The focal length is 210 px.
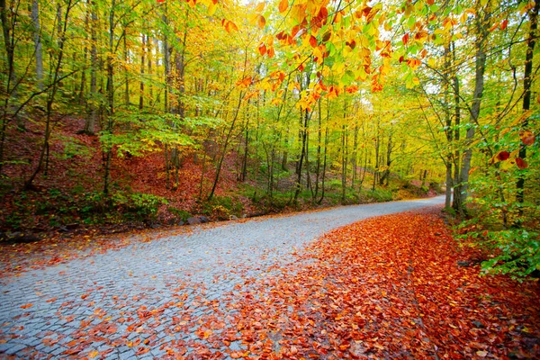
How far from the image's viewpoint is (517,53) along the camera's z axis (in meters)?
4.80

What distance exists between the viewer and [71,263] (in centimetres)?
465

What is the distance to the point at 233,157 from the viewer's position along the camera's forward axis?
60.0ft

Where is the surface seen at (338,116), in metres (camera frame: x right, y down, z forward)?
(4.72, -4.35, 14.58)

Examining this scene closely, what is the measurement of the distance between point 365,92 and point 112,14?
13.8 meters

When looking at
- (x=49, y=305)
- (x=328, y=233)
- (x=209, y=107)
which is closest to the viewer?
(x=49, y=305)

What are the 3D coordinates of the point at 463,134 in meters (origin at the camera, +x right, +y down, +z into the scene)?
(9.09, -2.14, 10.02)

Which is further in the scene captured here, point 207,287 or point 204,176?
point 204,176

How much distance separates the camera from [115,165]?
10.5 meters

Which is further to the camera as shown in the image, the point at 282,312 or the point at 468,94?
the point at 468,94

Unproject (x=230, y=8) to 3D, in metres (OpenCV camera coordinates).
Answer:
(-1.73, -7.56, 9.38)

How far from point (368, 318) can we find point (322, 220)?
7.06 m

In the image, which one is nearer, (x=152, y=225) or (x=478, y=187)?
(x=478, y=187)

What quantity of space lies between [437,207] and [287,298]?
55.6 feet

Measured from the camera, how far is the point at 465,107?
23.8ft

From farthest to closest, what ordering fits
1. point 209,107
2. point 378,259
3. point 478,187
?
point 209,107 > point 378,259 > point 478,187

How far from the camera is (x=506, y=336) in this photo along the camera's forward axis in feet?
9.32

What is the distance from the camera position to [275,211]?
12414 millimetres

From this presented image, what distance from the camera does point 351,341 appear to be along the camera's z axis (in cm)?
274

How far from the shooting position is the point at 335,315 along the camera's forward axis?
322 cm

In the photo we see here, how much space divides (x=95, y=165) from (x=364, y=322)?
11.6m

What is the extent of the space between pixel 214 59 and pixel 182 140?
194 inches

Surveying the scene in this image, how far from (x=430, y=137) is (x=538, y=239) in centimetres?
953
